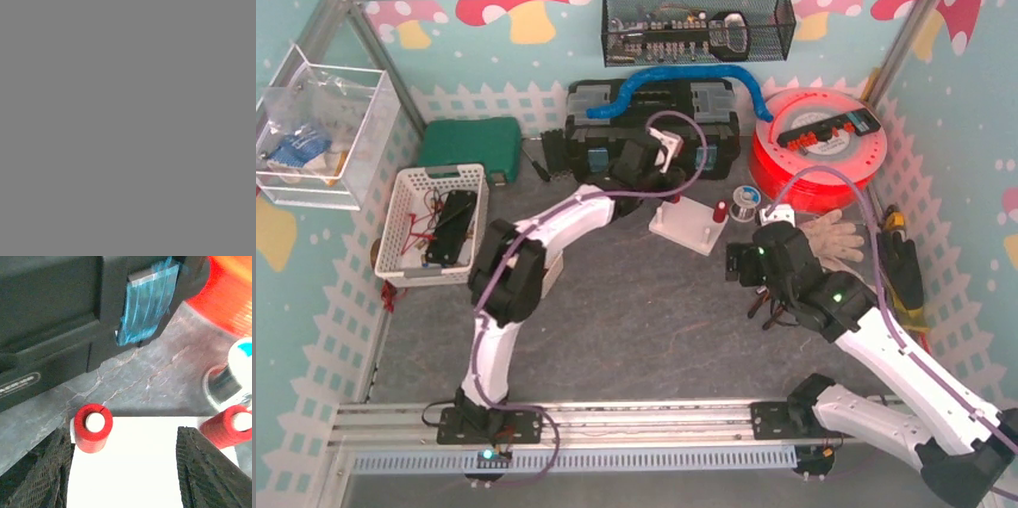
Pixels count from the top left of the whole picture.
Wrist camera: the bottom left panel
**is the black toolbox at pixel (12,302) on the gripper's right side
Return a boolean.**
False

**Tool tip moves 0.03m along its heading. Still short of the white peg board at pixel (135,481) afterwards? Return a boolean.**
True

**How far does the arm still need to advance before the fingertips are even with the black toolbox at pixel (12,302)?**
6.3cm

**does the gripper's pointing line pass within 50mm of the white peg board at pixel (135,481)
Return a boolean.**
False

